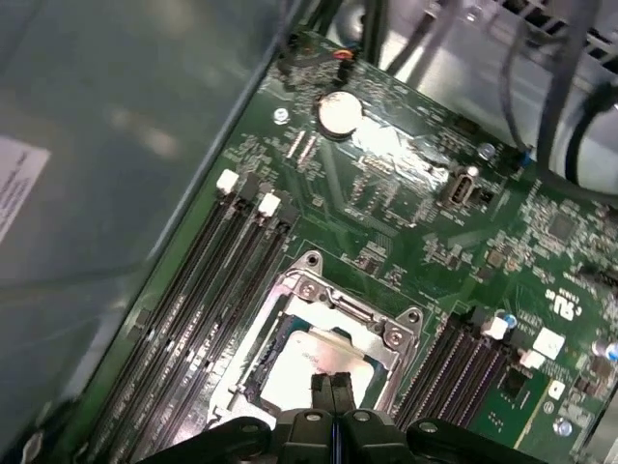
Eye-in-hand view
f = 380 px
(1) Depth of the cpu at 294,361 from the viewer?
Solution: About 6.9 inches
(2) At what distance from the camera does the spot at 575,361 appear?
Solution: About 7.4 inches
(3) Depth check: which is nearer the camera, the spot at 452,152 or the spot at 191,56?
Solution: The spot at 191,56
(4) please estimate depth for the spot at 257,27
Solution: About 5.9 inches
